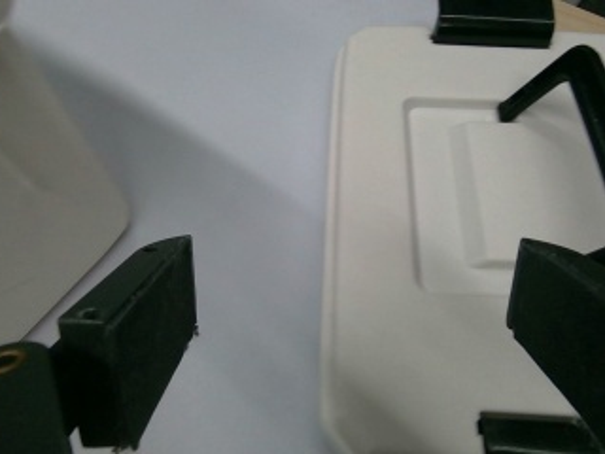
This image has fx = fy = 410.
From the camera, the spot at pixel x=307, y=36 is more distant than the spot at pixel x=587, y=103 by 12 cm.
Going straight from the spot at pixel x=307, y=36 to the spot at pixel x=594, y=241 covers 21 cm.
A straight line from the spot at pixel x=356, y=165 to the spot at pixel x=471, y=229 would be 6 cm long.
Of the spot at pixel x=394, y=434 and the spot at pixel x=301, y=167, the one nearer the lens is the spot at pixel x=394, y=434.
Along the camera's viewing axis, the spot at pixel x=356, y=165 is 20 cm out.
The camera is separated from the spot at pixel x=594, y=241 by 18 cm.
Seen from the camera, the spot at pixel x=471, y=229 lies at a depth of 19 cm.
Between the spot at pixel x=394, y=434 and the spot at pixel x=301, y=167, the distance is 14 cm.
